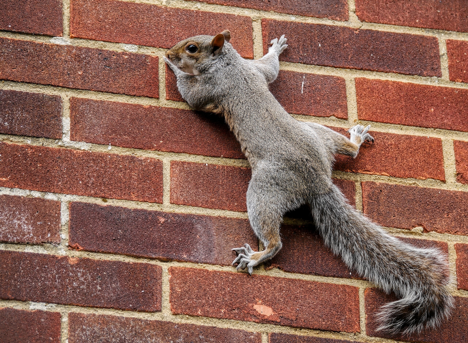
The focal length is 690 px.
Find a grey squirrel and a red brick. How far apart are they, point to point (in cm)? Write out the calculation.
Grey squirrel: pixel (307, 180), depth ~ 79.0 cm
Red brick: pixel (158, 233), depth ~ 76.5 cm
Offset across the image ~ 17.9 cm
Depth offset = 79.0 - 76.5 = 2.5 cm
Distance = sqrt(offset across the image**2 + depth offset**2) = sqrt(17.9**2 + 2.5**2) = 18.1 cm
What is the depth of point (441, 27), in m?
0.870
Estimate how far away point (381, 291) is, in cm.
77.5
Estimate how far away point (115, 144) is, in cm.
78.6
